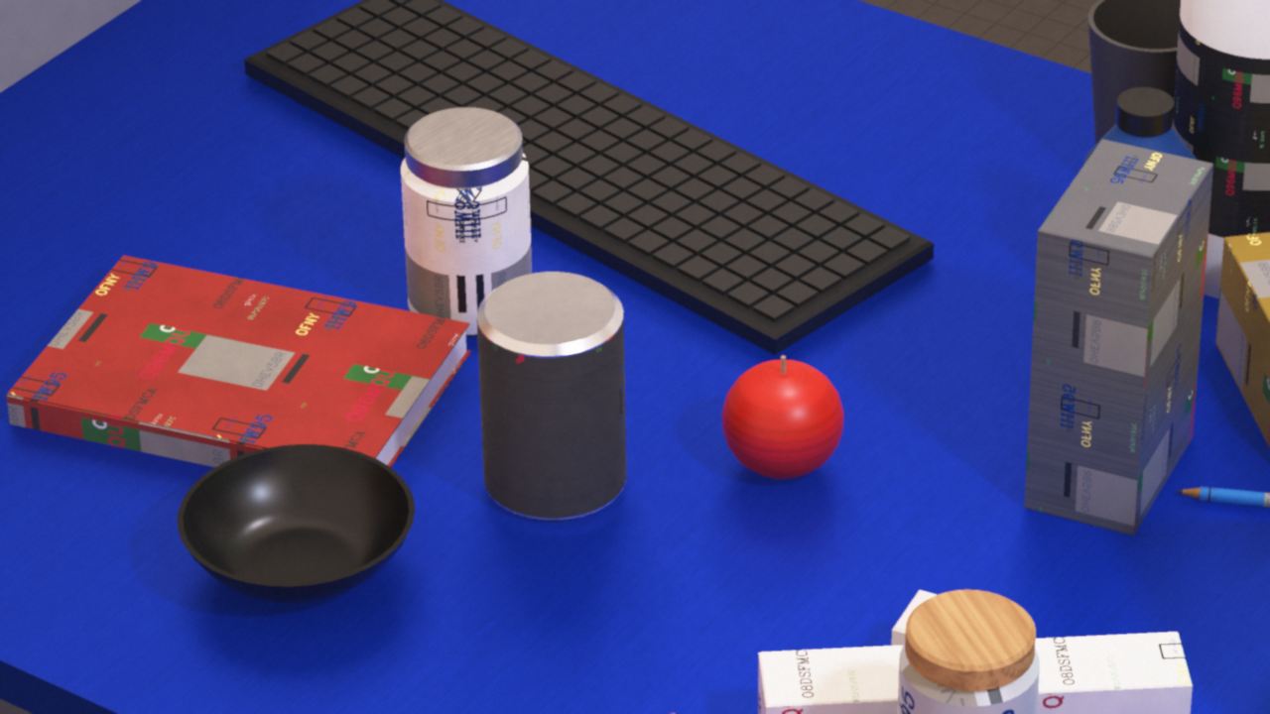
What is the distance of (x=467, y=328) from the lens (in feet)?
7.449

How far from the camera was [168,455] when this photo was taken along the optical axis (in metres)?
2.193

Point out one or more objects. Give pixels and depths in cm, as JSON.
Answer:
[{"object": "keyboard", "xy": [606, 168], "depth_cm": 239.1}]

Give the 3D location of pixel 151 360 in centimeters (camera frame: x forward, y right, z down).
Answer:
(223.4, -25.8, 0.2)

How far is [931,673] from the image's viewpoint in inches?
73.62

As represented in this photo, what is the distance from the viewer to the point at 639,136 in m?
2.419

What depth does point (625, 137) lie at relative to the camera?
2.419 m

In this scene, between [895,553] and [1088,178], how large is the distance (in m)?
0.214

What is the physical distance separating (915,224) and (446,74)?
0.307 metres

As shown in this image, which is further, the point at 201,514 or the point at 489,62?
the point at 489,62

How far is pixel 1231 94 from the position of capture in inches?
87.73

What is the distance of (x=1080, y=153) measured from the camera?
2.429m

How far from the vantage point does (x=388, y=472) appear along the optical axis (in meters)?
2.125

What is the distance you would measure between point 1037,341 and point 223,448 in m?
0.428

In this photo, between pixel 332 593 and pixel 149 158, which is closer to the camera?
pixel 332 593

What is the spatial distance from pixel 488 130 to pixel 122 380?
0.777ft

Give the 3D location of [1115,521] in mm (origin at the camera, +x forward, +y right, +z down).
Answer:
(2124, 244, 83)

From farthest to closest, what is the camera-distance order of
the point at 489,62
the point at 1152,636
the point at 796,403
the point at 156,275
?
the point at 489,62, the point at 156,275, the point at 796,403, the point at 1152,636
